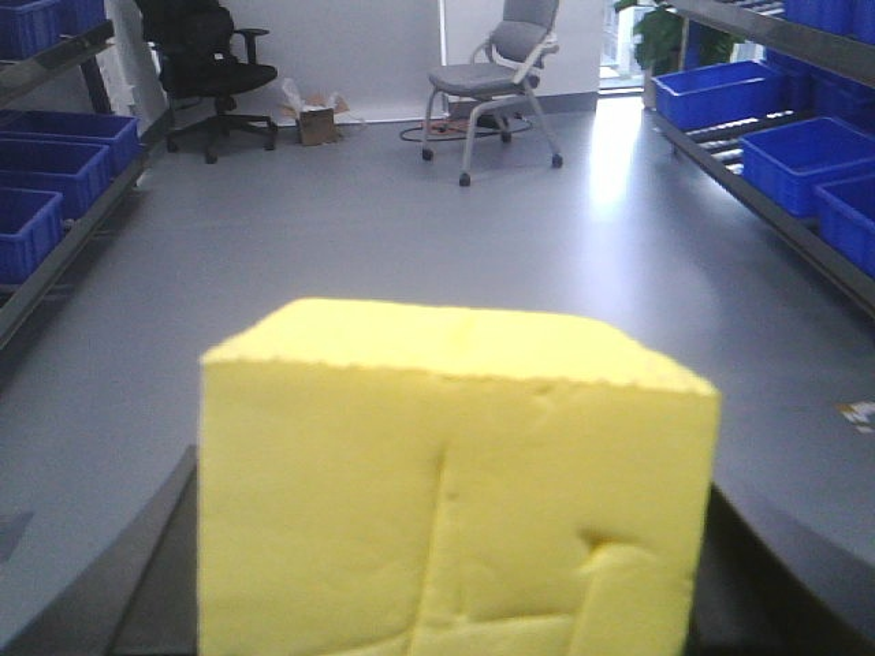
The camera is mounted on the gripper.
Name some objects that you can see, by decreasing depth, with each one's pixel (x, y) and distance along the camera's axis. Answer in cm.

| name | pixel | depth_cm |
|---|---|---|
| cardboard box | [315, 126] | 378.2 |
| gray office chair | [501, 74] | 318.1 |
| blue plastic bin | [707, 96] | 288.9 |
| blue plastic bin | [118, 133] | 279.3 |
| blue plastic bin | [77, 171] | 259.8 |
| blue plastic bin | [786, 163] | 235.6 |
| blue plastic bin | [29, 200] | 215.4 |
| metal shelf rack | [19, 78] | 209.0 |

